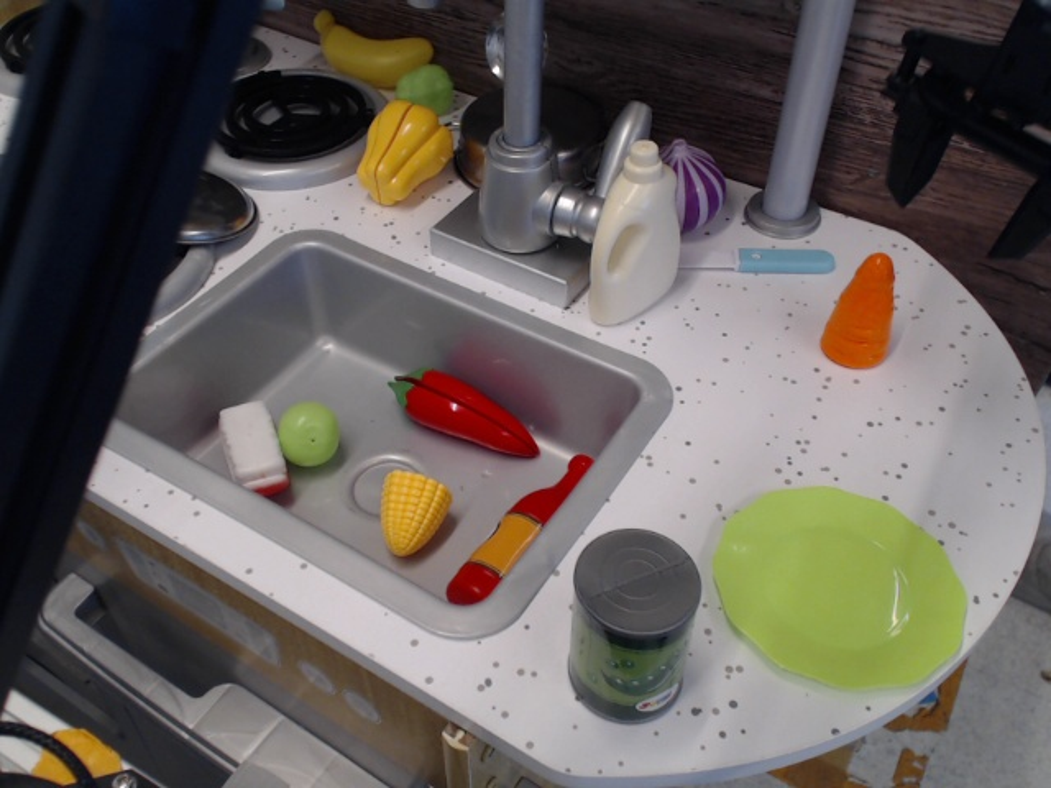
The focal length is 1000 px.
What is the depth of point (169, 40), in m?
0.129
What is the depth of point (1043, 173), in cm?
37.8
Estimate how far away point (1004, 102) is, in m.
0.374
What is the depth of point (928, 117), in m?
0.398
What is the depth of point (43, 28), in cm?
13.2
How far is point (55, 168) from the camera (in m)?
0.129
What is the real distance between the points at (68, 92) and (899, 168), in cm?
37.0
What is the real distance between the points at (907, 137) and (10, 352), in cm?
36.7
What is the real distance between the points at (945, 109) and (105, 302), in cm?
35.6
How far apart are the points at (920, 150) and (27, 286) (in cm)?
36.7
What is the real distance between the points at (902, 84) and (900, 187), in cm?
4.4
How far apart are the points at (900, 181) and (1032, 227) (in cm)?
5.7
